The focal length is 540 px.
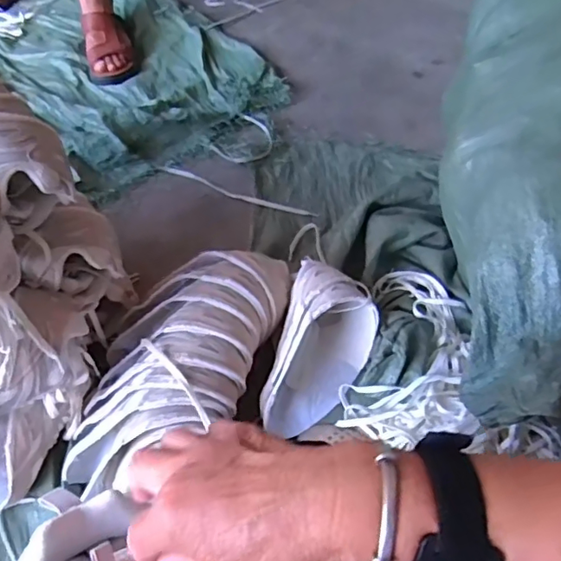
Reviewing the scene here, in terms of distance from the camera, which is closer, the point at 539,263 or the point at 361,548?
the point at 361,548

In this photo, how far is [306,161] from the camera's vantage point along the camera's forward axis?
3.702 ft

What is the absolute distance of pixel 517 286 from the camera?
0.618 meters

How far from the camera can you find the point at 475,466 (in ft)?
0.827

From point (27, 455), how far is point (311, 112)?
2.951 ft

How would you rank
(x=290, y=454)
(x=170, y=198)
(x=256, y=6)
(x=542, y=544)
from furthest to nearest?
(x=256, y=6), (x=170, y=198), (x=290, y=454), (x=542, y=544)

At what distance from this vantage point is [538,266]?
612 millimetres

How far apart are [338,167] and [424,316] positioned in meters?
0.401

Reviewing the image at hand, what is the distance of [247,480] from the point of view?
256mm

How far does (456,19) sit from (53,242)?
1.339m

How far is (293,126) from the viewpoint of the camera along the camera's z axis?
1.182 m

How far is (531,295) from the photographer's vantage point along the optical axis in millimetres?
615

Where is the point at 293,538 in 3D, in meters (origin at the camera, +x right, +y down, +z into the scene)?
(0.006, 0.112, 0.237)

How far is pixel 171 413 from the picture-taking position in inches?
26.56

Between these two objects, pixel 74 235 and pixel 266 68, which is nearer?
pixel 74 235

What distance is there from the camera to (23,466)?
0.703 meters

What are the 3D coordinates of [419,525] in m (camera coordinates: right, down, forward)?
(0.059, 0.104, 0.231)

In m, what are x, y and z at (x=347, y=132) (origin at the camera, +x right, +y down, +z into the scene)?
(0.149, -0.330, 1.211)

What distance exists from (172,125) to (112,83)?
0.209 meters

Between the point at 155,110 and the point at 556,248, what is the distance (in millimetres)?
849

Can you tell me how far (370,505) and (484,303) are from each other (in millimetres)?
439

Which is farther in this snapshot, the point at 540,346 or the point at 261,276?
the point at 261,276

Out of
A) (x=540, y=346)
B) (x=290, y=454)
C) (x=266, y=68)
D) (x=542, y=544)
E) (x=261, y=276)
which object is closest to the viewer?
(x=542, y=544)
